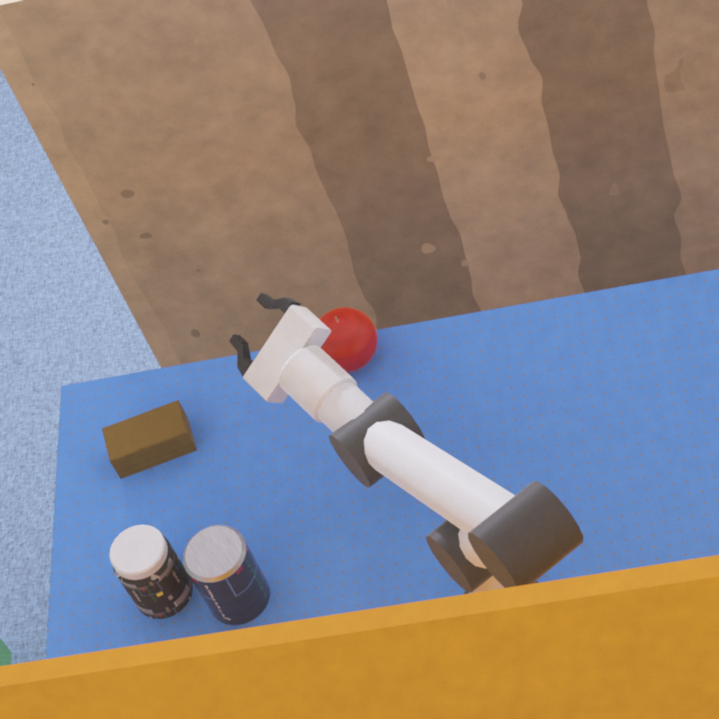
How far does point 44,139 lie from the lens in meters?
2.68

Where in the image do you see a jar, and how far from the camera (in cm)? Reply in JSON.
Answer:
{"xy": [151, 571], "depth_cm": 223.8}

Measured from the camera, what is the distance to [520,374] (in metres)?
2.40

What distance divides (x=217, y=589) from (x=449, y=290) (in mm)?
897

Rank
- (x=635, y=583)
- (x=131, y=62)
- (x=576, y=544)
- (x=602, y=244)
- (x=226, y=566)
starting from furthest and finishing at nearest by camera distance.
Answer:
1. (x=602, y=244)
2. (x=131, y=62)
3. (x=226, y=566)
4. (x=576, y=544)
5. (x=635, y=583)

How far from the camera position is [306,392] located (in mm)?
2261

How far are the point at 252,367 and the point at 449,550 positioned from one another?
0.41 meters

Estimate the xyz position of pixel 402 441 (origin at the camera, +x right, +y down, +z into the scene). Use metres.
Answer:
(0.047, 0.089, 2.135)

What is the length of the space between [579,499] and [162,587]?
0.49m

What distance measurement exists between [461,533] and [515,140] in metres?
0.85

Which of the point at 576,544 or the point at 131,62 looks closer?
the point at 576,544

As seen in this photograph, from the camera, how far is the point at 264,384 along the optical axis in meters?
2.31

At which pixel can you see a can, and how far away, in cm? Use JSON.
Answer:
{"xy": [226, 574], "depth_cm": 220.3}

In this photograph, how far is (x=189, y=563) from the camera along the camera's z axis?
7.286 ft

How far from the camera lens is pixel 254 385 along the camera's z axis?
7.606 feet

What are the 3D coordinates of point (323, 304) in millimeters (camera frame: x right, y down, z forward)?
(-55, -83, 2997)

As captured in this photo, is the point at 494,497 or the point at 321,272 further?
the point at 321,272

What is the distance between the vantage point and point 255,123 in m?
2.67

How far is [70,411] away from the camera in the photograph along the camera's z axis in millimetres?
2530
